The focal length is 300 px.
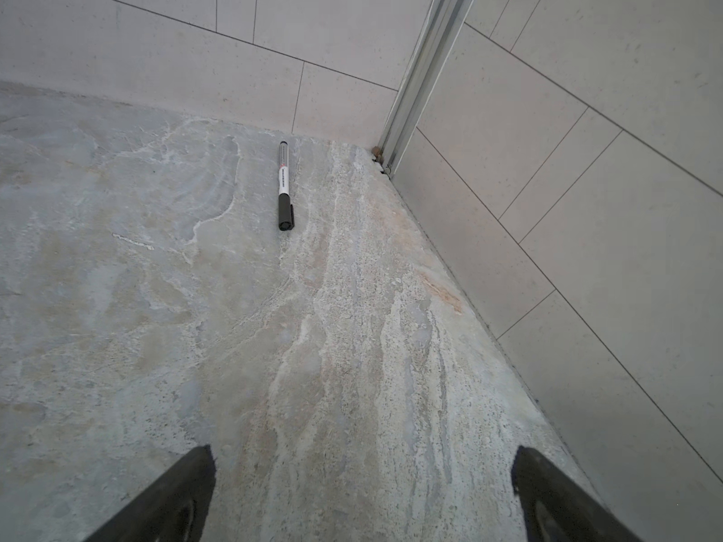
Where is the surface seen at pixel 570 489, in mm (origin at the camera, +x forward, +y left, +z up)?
(69, -49, -48)

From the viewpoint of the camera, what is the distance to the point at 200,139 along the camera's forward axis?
341 mm

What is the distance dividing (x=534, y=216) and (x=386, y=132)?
261mm

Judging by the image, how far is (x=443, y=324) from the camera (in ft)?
0.911

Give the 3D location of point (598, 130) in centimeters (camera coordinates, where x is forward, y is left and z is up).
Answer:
(25.9, -19.9, 11.0)

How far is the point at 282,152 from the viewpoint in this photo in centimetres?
37.2

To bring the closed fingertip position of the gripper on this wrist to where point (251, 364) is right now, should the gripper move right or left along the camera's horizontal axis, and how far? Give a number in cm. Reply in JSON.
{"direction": "left", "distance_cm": 6.9}

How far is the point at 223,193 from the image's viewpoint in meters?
0.292

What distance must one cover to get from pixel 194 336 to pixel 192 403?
4.1cm

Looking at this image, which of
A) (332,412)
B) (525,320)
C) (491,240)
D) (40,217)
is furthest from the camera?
(491,240)

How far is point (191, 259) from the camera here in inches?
9.03

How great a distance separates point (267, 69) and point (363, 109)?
134 millimetres

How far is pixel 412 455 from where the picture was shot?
18.7 cm

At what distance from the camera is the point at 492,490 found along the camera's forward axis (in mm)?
189

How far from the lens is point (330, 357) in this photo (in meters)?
0.213

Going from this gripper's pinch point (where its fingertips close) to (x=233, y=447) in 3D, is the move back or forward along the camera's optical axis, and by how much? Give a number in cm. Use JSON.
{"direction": "forward", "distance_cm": 6.7}

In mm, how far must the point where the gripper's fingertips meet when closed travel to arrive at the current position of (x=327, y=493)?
89

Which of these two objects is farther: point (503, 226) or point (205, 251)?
point (503, 226)

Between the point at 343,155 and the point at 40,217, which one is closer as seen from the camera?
the point at 40,217

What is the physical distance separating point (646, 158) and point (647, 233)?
5.3cm

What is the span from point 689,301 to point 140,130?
491 millimetres

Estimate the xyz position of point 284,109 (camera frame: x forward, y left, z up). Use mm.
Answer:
(403, 99, 194)

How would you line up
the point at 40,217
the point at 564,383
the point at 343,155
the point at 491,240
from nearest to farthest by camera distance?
the point at 40,217 → the point at 564,383 → the point at 491,240 → the point at 343,155

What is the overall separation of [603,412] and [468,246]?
0.199 meters

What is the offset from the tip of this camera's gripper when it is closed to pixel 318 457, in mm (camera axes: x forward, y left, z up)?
(76, 24, -44)

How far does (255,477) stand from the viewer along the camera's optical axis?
15.3 centimetres

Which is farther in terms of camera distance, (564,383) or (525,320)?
(525,320)
